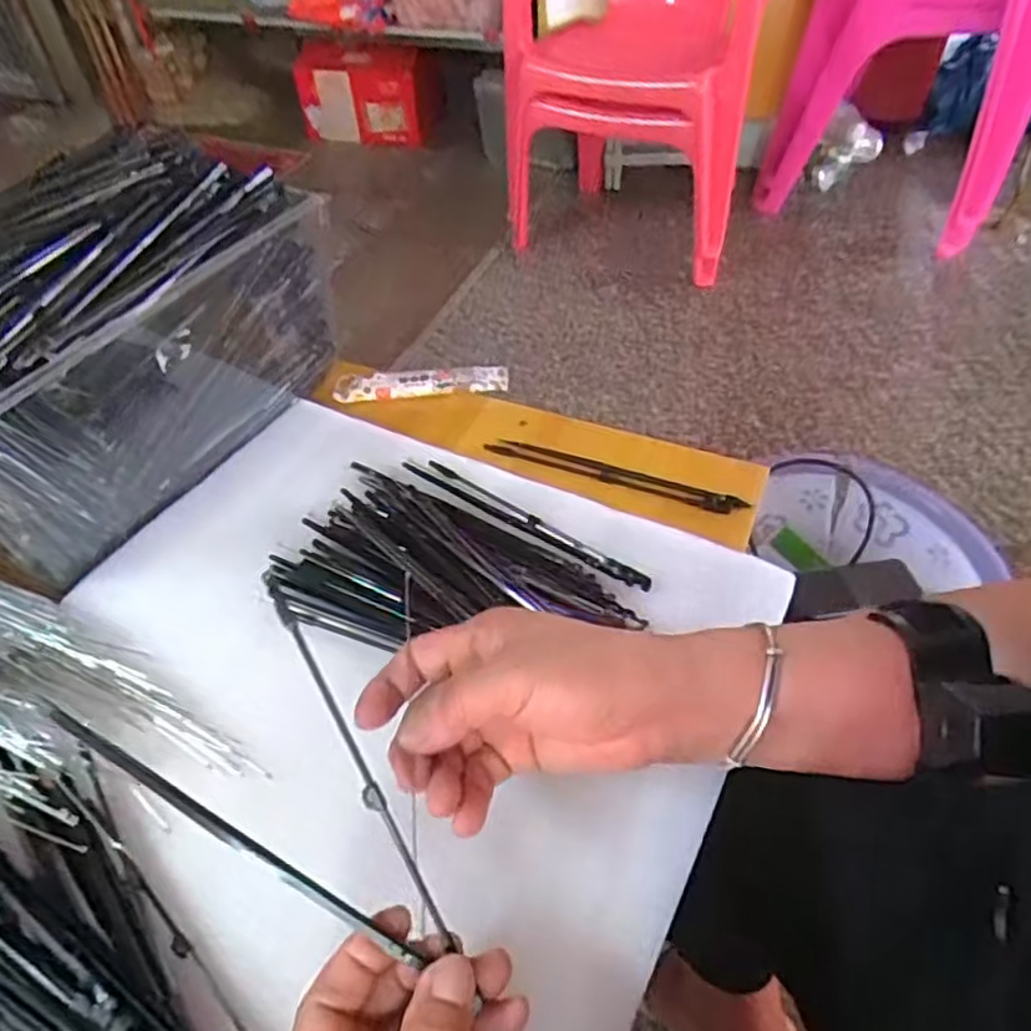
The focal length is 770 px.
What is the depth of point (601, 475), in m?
0.527
